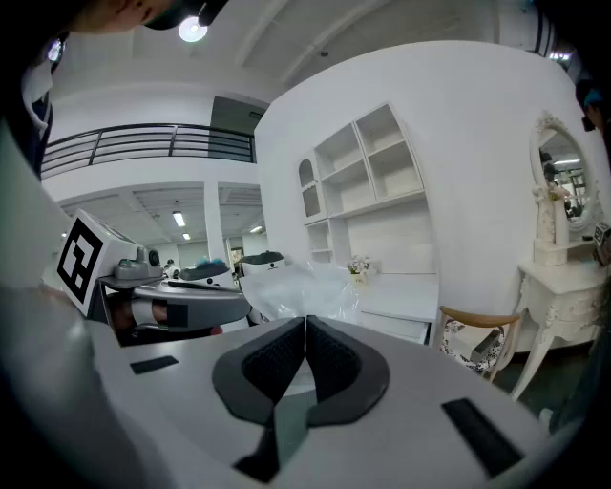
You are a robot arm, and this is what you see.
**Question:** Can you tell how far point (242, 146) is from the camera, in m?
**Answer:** I'd estimate 2.413 meters.

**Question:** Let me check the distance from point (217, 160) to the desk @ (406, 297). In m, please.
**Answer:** I'd say 2.899 meters.

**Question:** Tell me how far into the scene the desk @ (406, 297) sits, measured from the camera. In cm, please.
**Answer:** Its depth is about 57.5 centimeters.

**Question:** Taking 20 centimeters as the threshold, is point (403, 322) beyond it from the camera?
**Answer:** Yep.

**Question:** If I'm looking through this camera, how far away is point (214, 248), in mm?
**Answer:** It's roughly 1874 millimeters from the lens.

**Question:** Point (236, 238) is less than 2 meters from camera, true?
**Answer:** Nope.

